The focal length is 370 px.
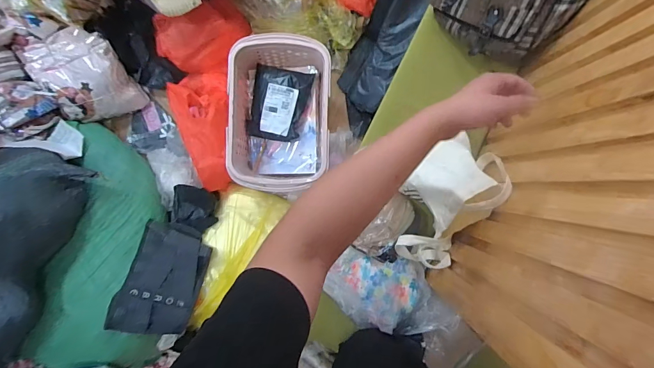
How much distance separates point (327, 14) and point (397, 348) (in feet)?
3.403

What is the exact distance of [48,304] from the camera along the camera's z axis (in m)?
1.146

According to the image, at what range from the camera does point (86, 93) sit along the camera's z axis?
119.3cm

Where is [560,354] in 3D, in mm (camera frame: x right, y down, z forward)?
(264, 193, 415)

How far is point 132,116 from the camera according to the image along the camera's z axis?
131.8cm

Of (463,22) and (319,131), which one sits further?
(319,131)

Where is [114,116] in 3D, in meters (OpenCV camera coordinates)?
(-0.755, -0.240, 1.299)

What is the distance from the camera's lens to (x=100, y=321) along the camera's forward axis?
1156mm

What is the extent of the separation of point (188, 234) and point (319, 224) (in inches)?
36.80

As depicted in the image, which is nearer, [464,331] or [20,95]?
[464,331]

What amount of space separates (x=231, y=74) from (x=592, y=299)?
39.35 inches

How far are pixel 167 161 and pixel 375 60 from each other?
2.648ft

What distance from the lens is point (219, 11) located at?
3.849ft

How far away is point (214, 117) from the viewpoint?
1.140 meters

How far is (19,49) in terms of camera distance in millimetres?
1174

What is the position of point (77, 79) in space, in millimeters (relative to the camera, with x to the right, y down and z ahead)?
(-800, -334, 1174)

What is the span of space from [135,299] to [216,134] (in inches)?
22.55

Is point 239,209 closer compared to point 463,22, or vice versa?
point 463,22

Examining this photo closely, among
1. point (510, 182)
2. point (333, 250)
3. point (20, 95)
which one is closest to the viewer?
point (333, 250)

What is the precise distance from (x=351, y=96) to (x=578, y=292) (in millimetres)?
986

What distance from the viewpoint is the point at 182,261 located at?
119.3cm

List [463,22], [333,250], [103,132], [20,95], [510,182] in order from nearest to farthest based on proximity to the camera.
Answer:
[333,250] < [510,182] < [463,22] < [20,95] < [103,132]

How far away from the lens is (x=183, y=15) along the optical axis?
1143 millimetres
